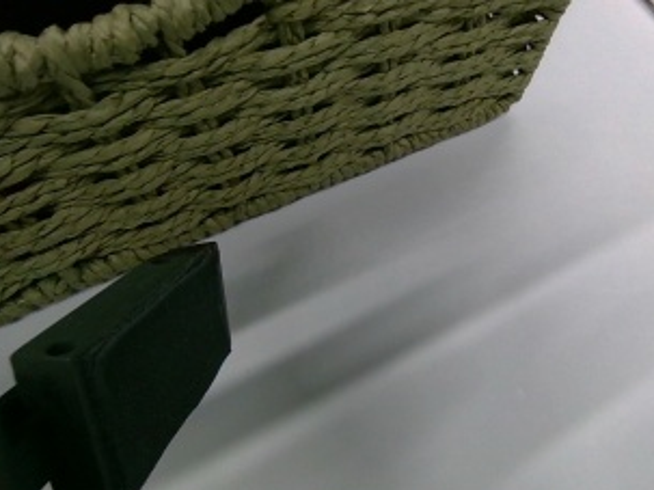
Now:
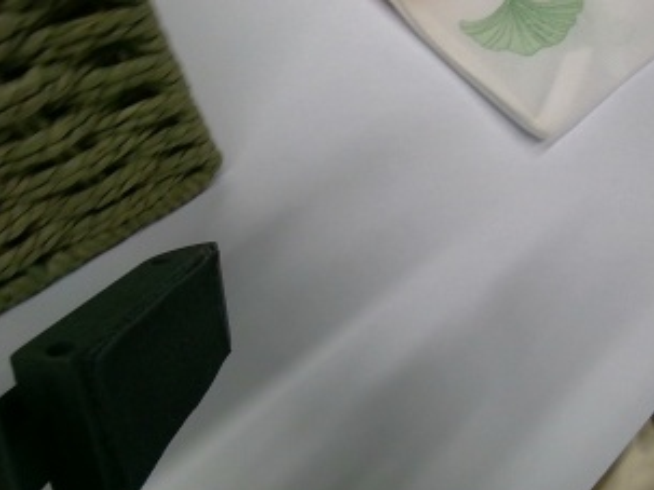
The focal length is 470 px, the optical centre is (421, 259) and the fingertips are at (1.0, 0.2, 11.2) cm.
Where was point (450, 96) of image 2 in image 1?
out of view
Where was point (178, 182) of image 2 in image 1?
[492, 103]
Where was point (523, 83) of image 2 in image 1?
out of view
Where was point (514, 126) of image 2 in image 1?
out of view
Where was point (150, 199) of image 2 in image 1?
[474, 111]
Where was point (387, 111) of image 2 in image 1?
[640, 83]
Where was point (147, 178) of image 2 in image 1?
[483, 92]
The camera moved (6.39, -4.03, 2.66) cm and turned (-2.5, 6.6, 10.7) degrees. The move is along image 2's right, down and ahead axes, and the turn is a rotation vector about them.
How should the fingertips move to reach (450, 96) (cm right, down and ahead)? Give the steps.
In image 1: out of view, so can't triangulate
Estimated depth ≈ 17.4 cm
Right of the camera = (x - centre x) · depth / focal length = (450 - 421) · 17.4 / 470 = 1.1 cm
Down from the camera = (y - centre y) · depth / focal length = (96 - 259) · 17.4 / 470 = -6.0 cm
From the fingertips = (right, down, depth) - fingertips = (1.1, -6.0, 17.4) - (1.0, 0.2, 11.2) = (0.1, -6.2, 6.2) cm
Would the fingertips close on that exact spot? no
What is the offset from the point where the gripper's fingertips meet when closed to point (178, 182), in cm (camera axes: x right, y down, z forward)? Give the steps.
In image 1: (492, 103)
Lens distortion: small
Corrected for the turn = (492, 103) rotated by (2.5, -6.6, -10.7) degrees = (406, 76)
Shift in x = 406 - 178 = 228 px
Pixels from centre = 406 - 421 = -15 px
Depth = (focal length · move right - pixels from centre · move ahead) / shift = (470 · 6.39 - (-15) · 2.66) / 228 = (3003.3 - (-39.9)) / 228 = 3043.2 / 228 = 13.3 cm
Right of the camera = (x - centre x) · depth / focal length = (178 - 421) · 13.3 / 470 = -6.9 cm
Down from the camera = (y - centre y) · depth / focal length = (182 - 259) · 13.3 / 470 = -2.2 cm
From the fingertips = (right, down, depth) - fingertips = (-6.9, -2.2, 13.3) - (1.0, 0.2, 11.2) = (-7.9, -2.4, 2.1) cm
Would the fingertips close on that exact spot? no
